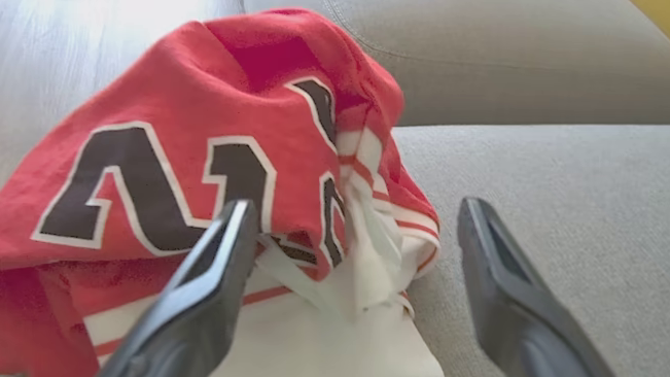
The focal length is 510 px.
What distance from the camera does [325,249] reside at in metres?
0.159

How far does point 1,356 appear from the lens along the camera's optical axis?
0.649 ft

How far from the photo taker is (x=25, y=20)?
3.235 feet

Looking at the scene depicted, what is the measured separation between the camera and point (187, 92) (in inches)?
6.56

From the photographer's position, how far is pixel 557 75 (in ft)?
2.004

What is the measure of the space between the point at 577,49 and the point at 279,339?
0.603 metres

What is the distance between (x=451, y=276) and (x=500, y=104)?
0.337 metres

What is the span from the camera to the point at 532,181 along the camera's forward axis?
0.402 m

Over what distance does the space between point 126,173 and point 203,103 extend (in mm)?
32

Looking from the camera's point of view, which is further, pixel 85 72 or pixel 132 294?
pixel 85 72

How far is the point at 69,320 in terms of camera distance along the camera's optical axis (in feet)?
0.556

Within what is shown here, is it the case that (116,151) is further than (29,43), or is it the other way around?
(29,43)

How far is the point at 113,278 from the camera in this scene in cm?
16.0

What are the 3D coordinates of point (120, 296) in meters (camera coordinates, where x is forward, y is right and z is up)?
(0.158, -0.063, -0.031)

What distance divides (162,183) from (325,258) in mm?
55

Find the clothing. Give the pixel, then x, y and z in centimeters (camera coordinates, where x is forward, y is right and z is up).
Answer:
(188, 122), at (16.5, -4.7, 2.1)

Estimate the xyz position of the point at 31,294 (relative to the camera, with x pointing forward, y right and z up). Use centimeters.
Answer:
(17.6, -10.0, -3.4)

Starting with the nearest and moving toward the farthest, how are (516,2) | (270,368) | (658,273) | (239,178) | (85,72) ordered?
(239,178)
(270,368)
(658,273)
(516,2)
(85,72)
